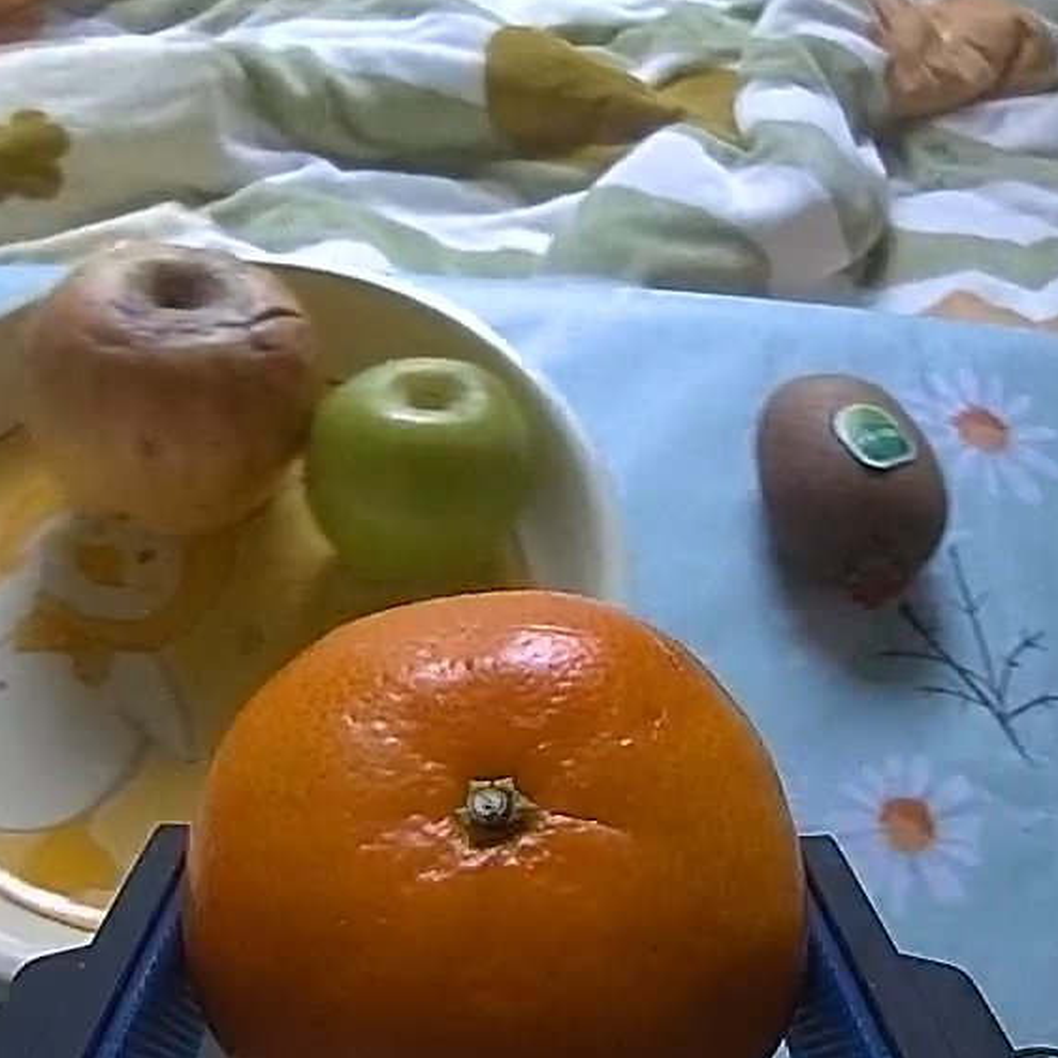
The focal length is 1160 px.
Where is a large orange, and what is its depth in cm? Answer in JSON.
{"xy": [490, 904], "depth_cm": 8.3}
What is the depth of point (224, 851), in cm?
9.1
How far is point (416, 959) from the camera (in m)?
0.08
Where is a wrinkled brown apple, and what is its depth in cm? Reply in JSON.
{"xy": [166, 360], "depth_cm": 23.4}
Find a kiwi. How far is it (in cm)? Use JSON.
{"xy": [846, 471], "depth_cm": 27.5}
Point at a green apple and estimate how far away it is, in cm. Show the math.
Position in the image: (416, 445)
Endpoints: (304, 470), (535, 470)
Span in pixels = 535 - 304 = 231 px
Real span: about 5.0 cm
Distance = focal length * real span / span in pixels = 1160 * 5.0 / 231 = 25.1 cm
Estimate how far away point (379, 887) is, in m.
0.08
